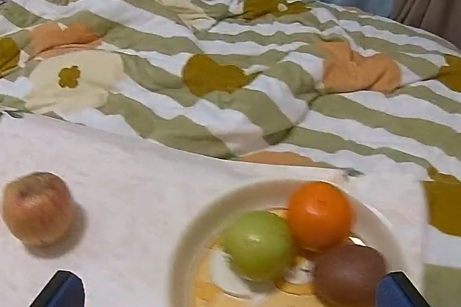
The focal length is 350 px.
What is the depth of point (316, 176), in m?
0.37
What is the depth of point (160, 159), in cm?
38.0
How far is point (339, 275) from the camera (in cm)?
24.2
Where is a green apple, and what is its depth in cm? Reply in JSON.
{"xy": [257, 241], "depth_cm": 25.1}
